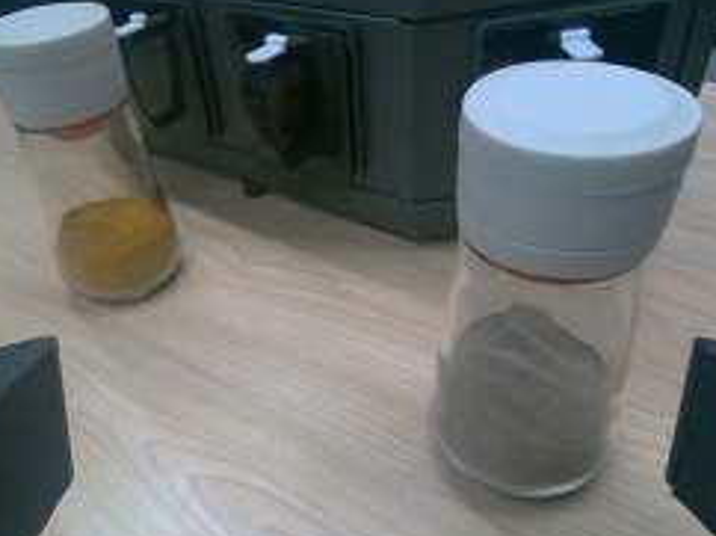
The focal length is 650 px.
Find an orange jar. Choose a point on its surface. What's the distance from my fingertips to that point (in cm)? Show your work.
Where the fingertips would meet: pixel (360, 355), depth ≈ 11.2 cm
Orange jar: pixel (84, 149), depth ≈ 29.3 cm
Forward = object depth - fingertip depth = 29.3 - 11.2 = 18.1 cm
Right of the fingertips ≈ -11.1 cm
Down from the fingertips ≈ -8.3 cm
Total distance = √(forward² + right² + down²) = √(18.1² + (-11.1)² + (-8.3)²) = 22.8 cm
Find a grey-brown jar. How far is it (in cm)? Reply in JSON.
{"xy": [557, 279], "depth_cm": 17.0}
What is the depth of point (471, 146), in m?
0.165
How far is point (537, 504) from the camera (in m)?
0.229
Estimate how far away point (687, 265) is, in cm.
32.2
